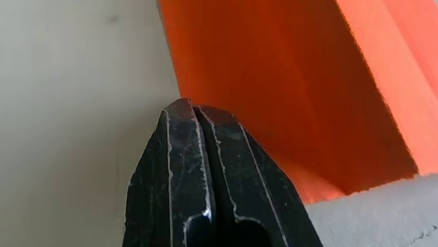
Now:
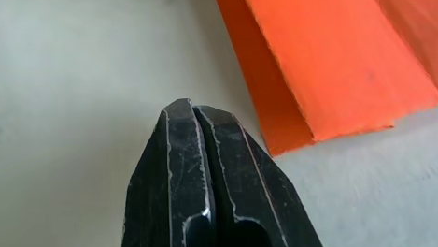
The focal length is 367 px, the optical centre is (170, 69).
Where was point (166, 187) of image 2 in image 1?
on the gripper
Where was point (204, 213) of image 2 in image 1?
on the gripper
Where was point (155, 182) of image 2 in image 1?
on the gripper
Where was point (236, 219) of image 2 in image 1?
on the gripper
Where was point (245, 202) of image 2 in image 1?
on the gripper
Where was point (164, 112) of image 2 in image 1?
on the gripper
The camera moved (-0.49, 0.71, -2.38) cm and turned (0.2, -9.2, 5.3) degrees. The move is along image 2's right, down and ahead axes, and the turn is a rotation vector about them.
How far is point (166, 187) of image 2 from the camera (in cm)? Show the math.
Same point in image 1: it moves with the camera, so can't triangulate
Depth ≈ 6.2 cm
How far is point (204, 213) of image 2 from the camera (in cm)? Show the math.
Same point in image 1: it moves with the camera, so can't triangulate
Depth ≈ 5.7 cm
